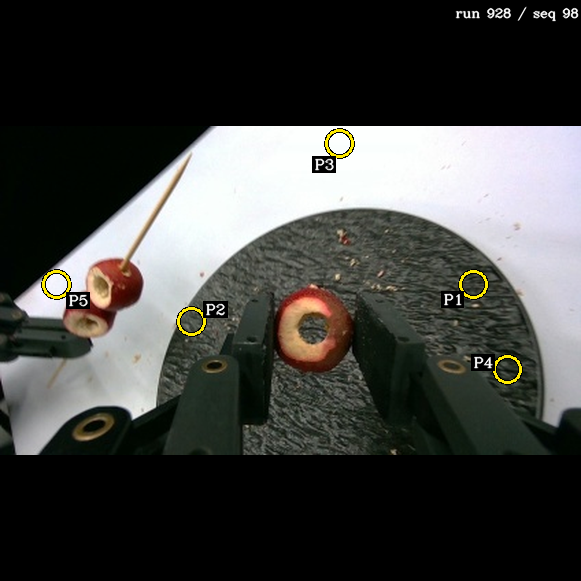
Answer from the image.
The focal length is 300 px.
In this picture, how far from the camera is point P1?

approximately 0.154 metres

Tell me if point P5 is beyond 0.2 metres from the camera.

yep

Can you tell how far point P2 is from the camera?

approximately 0.220 metres

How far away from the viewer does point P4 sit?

approximately 0.127 metres

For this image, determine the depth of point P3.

approximately 0.314 metres

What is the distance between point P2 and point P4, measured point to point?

approximately 0.192 metres

